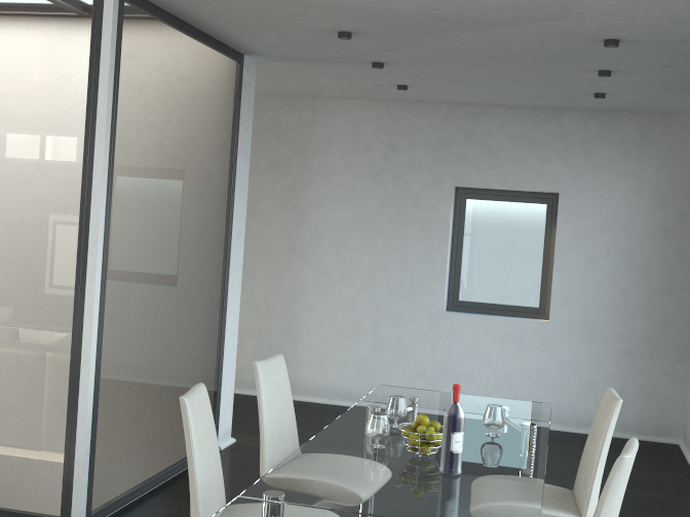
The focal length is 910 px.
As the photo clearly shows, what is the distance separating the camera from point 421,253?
25.9 ft

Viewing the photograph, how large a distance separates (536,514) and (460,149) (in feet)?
17.1

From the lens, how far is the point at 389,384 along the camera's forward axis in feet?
26.2

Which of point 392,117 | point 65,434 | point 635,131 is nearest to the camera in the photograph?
point 65,434

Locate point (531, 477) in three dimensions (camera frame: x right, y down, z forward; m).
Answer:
(0.68, 0.80, 3.32)

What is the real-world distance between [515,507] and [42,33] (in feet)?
10.6

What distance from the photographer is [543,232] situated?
7833mm

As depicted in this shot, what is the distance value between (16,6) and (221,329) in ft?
8.21

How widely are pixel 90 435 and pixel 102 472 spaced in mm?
270

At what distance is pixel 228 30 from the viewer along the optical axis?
5.38 metres

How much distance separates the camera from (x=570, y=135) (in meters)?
7.56

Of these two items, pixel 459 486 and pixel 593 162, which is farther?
pixel 593 162

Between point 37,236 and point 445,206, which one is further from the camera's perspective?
point 445,206

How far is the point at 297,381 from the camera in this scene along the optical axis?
8.17 meters

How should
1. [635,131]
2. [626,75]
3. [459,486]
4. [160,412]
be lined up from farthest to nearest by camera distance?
[635,131] > [626,75] > [160,412] > [459,486]

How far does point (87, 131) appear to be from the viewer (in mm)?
4478

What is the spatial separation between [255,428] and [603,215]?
10.9ft

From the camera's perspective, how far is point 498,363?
25.4 ft

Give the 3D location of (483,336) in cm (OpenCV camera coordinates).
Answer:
(118, 67, 777)

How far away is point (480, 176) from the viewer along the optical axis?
774cm

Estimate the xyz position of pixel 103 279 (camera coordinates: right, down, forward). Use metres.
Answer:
(-1.20, 0.10, 4.56)

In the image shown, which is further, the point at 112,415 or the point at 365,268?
the point at 365,268

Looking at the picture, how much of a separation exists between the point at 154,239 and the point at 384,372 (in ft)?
11.2
